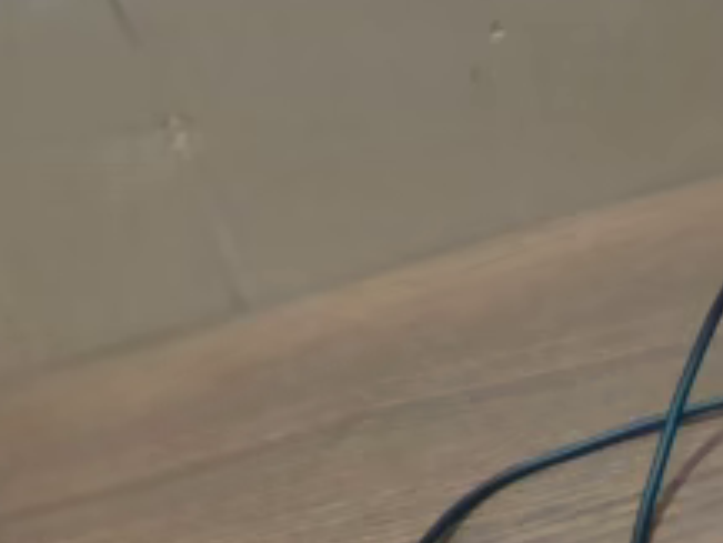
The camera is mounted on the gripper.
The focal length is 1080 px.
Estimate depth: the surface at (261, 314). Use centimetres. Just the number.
65.0
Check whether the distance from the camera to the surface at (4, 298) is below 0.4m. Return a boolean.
False
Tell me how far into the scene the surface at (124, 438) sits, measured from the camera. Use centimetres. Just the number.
57.1
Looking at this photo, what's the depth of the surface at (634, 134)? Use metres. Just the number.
0.601
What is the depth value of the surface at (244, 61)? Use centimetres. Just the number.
60.5
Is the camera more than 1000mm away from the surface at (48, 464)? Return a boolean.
False
